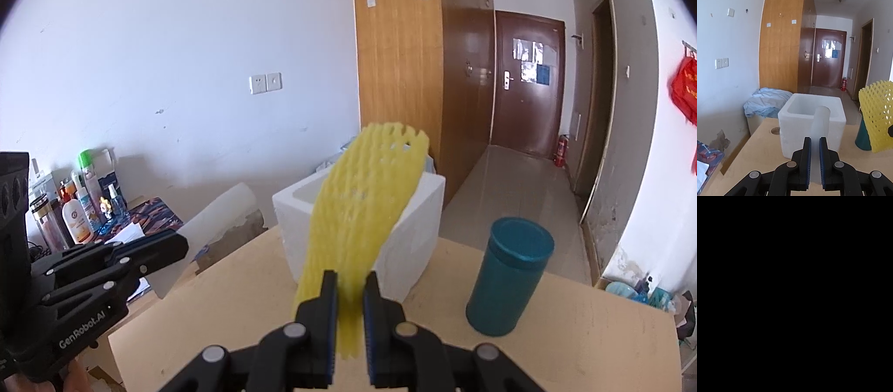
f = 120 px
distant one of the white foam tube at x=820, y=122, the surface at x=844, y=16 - the surface at x=844, y=16
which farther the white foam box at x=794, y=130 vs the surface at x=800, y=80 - the surface at x=800, y=80
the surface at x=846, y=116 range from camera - 2.08m
